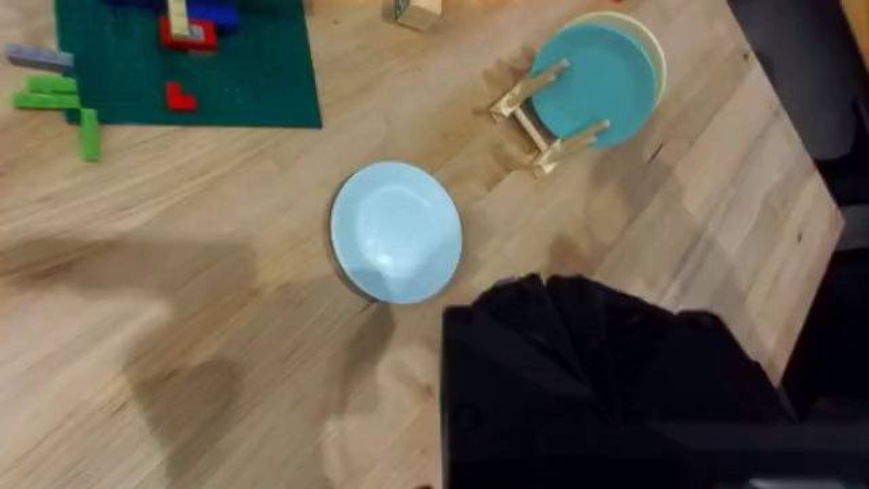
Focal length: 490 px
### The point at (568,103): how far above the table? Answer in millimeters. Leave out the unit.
43

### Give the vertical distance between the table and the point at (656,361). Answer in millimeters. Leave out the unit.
275

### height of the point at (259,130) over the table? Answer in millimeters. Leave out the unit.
0

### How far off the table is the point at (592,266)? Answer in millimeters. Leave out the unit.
0

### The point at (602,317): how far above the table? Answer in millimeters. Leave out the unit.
257

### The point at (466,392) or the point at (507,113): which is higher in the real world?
point at (466,392)

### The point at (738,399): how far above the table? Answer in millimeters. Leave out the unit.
289

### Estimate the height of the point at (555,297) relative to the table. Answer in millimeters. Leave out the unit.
244

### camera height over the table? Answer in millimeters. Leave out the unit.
353

